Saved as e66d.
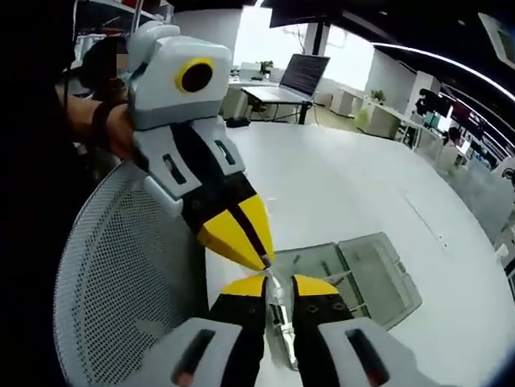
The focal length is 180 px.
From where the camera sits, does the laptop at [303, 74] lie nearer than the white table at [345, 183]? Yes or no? no
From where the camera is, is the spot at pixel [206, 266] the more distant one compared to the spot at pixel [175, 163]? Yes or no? yes
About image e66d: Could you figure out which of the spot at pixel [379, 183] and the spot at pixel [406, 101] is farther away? the spot at pixel [406, 101]
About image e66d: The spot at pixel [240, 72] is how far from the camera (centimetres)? 219 cm
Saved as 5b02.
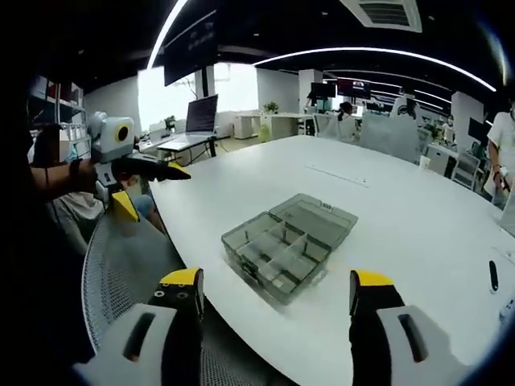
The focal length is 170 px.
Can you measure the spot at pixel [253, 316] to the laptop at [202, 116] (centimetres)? 105 cm
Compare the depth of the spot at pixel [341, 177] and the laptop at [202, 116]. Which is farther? the laptop at [202, 116]
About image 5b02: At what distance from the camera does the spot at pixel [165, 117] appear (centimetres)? 344 cm
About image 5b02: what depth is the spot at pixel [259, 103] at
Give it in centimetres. 518 cm
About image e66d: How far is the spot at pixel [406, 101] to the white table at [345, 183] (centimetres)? 672 cm
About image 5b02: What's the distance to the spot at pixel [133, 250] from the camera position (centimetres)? 21 cm
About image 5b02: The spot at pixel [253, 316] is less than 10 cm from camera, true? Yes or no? no
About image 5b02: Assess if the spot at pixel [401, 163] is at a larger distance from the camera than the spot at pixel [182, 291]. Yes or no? yes
